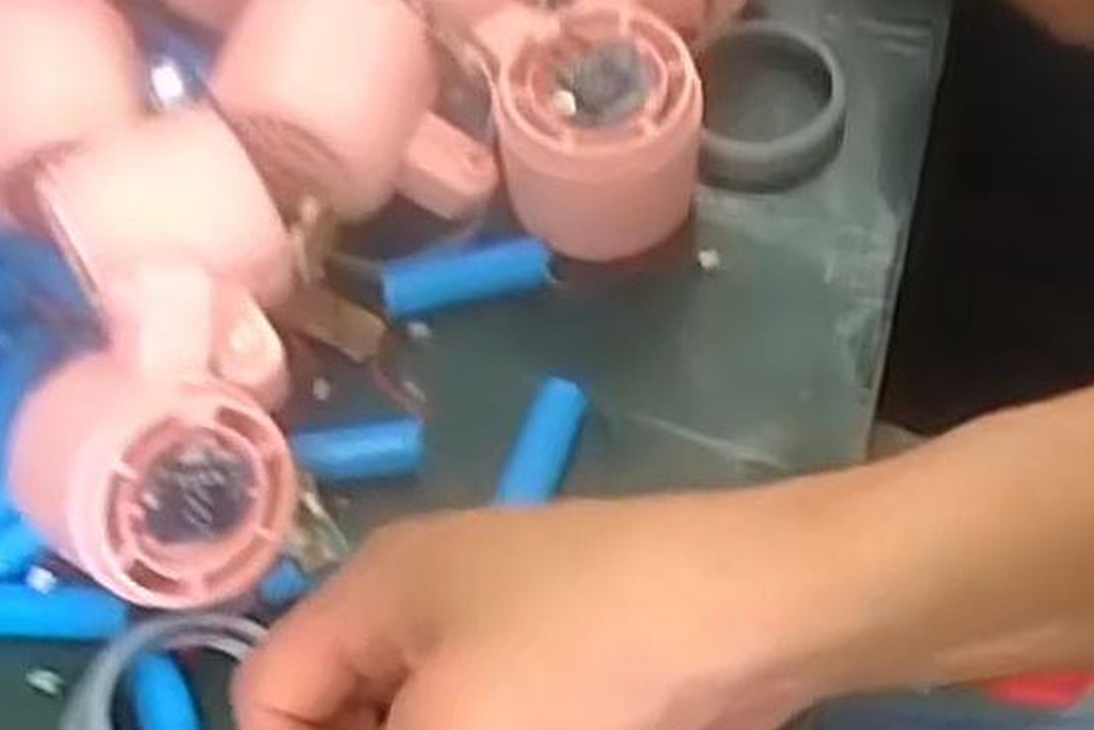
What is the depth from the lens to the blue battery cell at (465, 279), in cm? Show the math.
Edges: (379, 297), (550, 254)
Real size parallel to the image plane: about 5.3 cm
Size in the image = sqrt((550 - 379)^2 + (297 - 254)^2) = 176 px
Focal length: about 1440 px
Depth = focal length * real size / size in the image = 1440 * 5.3 / 176 = 43.4 cm
